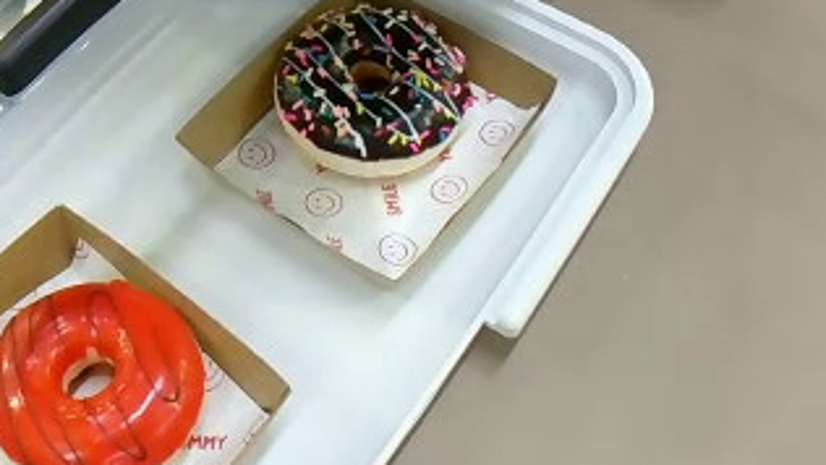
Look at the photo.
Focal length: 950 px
Given that the sprinkled donut near (x=372, y=87) won't move, must the red glazed donut near (x=98, y=440) go left or right to reach it? Return JSON.
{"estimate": "right"}
Is the sprinkled donut near (x=372, y=87) narrower than a width of 50 mm? Return JSON.
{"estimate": false}
Direction in the image for moving the sprinkled donut near (x=372, y=87) to the red glazed donut near (x=98, y=440)? Answer up or down. Return JSON.
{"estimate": "down"}
